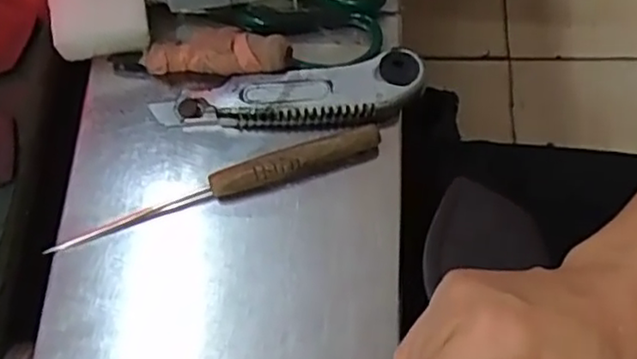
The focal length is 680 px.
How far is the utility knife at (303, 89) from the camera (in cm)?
40.4
